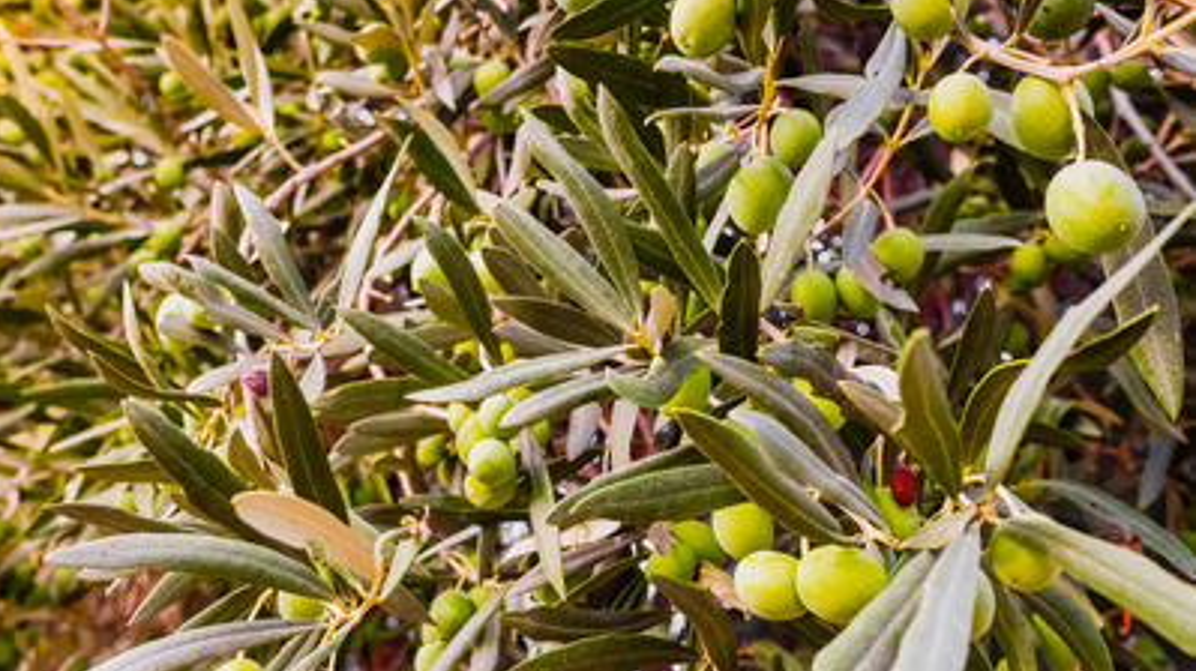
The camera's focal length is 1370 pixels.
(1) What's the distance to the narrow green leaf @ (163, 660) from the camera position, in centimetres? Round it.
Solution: 28cm.
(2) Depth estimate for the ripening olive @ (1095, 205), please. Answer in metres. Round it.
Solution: Somewhere near 0.26m.
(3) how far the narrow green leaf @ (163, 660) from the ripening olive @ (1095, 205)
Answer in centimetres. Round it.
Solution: Best guess: 21cm.
